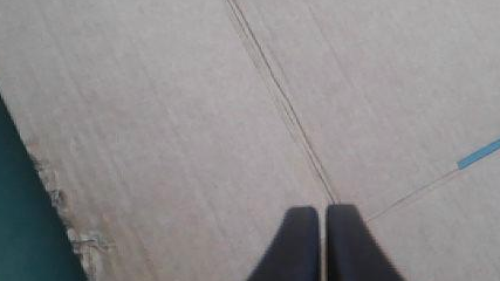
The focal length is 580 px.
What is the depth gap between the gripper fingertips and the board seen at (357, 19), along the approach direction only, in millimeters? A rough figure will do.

169 millimeters

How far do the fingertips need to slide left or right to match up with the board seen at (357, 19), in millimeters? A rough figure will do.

19 millimeters to the right

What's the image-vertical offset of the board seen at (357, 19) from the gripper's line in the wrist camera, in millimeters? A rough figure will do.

8 millimeters up

